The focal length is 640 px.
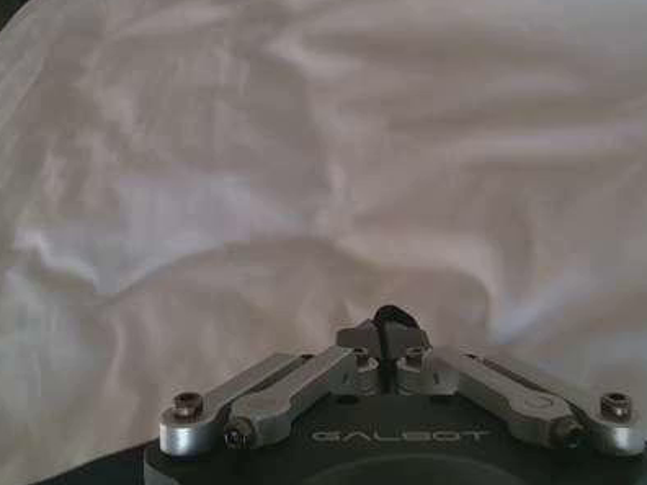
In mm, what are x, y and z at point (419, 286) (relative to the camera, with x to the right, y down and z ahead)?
(43, 19, 286)

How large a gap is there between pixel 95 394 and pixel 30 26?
3.414 feet

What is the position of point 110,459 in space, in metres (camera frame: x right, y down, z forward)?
(-0.094, 0.096, 0.293)

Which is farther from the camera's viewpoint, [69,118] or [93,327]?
[69,118]

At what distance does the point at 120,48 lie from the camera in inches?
30.15

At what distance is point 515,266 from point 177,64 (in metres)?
0.440

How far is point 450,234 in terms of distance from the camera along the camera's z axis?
0.293 m

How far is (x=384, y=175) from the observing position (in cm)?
34.5

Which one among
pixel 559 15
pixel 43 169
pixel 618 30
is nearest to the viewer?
pixel 618 30

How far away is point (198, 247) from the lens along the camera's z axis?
405mm

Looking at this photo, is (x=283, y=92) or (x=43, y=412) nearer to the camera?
(x=43, y=412)

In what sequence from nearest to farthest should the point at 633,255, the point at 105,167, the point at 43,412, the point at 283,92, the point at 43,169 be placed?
the point at 633,255 < the point at 43,412 < the point at 283,92 < the point at 105,167 < the point at 43,169

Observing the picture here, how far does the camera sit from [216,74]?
531mm

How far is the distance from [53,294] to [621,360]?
1.240ft

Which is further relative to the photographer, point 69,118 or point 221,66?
point 69,118

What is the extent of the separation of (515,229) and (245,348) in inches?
5.81

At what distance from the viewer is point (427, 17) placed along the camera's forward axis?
401 millimetres

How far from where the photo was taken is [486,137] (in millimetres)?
316

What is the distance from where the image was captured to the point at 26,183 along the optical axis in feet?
2.061

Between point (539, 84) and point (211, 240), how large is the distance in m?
0.214

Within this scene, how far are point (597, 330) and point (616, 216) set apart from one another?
5.0cm

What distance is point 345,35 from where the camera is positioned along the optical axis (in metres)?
0.449

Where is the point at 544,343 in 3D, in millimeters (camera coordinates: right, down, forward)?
(81, 37, 235)
